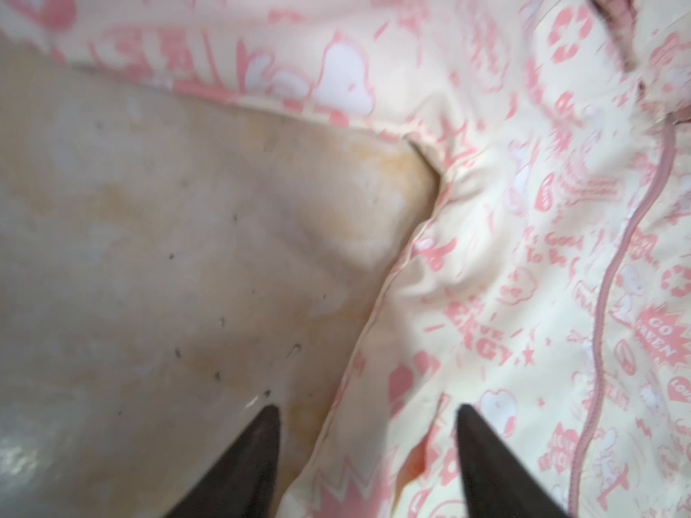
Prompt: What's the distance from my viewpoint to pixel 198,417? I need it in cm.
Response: 10.6

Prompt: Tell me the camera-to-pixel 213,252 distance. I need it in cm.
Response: 11.2

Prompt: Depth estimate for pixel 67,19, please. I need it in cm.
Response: 9.4

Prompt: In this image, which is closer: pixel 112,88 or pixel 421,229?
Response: pixel 112,88

